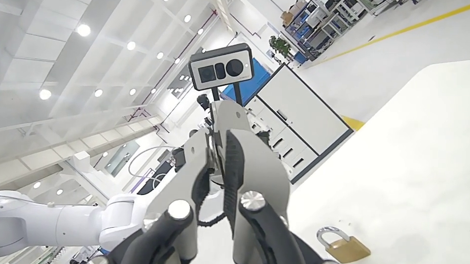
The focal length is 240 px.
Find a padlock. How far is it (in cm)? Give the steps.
Position in the image: (346, 250)
Edges: (321, 228), (359, 259)
Size in pixels = √((359 - 321)² + (259 - 228)²) = 49 px
Actual size ≈ 6.1 cm
Distance = focal length · actual size / size in pixels = 240 · 6.1 / 49 = 29.9 cm
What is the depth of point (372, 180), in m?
0.392
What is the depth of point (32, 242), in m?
0.478
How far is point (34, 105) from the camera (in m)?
3.954
